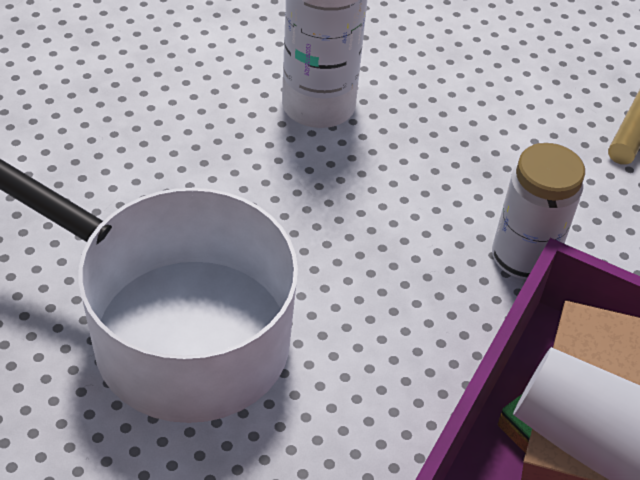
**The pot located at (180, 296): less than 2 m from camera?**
yes

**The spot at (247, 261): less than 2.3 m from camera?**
yes

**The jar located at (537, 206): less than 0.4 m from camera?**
no

